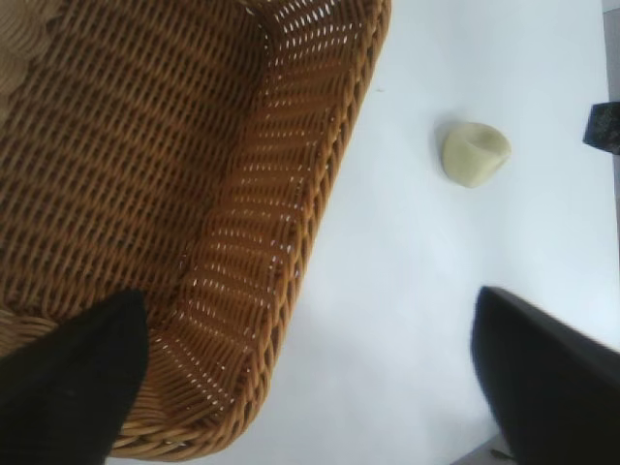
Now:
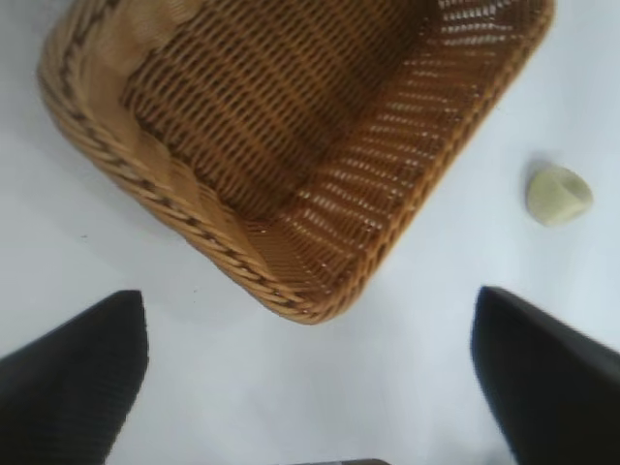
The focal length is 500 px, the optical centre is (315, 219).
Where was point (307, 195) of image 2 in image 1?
[194, 282]
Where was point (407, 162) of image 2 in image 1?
[280, 218]
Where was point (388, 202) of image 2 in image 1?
[271, 274]
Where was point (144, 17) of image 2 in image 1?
out of view
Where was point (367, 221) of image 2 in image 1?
[256, 301]
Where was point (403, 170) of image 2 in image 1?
[278, 228]
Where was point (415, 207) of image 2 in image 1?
[299, 273]
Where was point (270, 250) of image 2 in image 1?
[165, 368]
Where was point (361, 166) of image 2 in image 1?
[238, 233]
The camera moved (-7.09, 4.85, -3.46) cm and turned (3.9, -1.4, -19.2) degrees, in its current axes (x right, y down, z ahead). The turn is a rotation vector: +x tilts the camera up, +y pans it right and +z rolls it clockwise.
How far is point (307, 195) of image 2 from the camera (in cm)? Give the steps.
Same point in image 1: (194, 282)
Lens distortion: small
Without the rotation = (194, 282) rotated by (-3.9, 1.4, 19.2) degrees = (186, 274)
Shift in x = 186 − 307 = -121 px
Pixels from centre = 186 − 315 = -129 px
Depth = (focal length × move right − pixels from centre × move ahead) / shift = (500 × (-7.09) − (-129) × (-3.46)) / (-121) = (-3545 − 446.34) / (-121) = -3991.34 / (-121) = 33.0 cm
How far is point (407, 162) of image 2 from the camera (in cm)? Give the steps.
Same point in image 1: (280, 218)
Lens distortion: small
Without the rotation = (280, 218) rotated by (-3.9, 1.4, 19.2) degrees = (289, 242)
Shift in x = 289 − 407 = -118 px
Pixels from centre = 289 − 315 = -26 px
Depth = (focal length × move right − pixels from centre × move ahead) / shift = (500 × (-7.09) − (-26) × (-3.46)) / (-118) = (-3545 − 89.96) / (-118) = -3634.96 / (-118) = 30.8 cm
